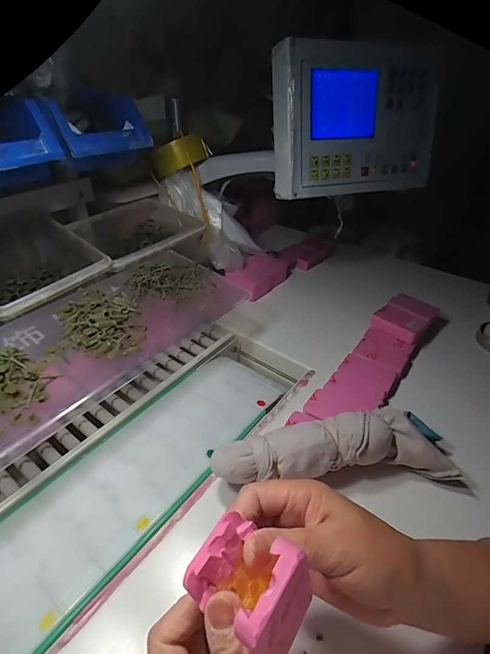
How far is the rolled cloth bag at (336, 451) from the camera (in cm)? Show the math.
Edge pixels: (211, 460), (448, 457)
Actual size ≈ 24.5 cm
Size in pixels = √((448 − 211)² + (460 − 457)²) = 237 px
Focal length ≈ 370 px
Distance from the camera = focal length × actual size ÷ size in pixels = 370 × 24.5 ÷ 237 = 38.2 cm
